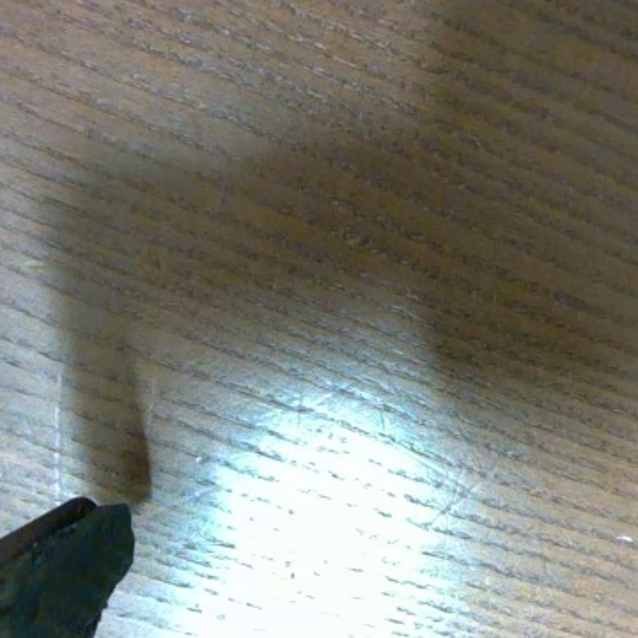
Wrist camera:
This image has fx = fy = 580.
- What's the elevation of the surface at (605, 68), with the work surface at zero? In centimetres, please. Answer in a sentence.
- It's 0.0 centimeters up.
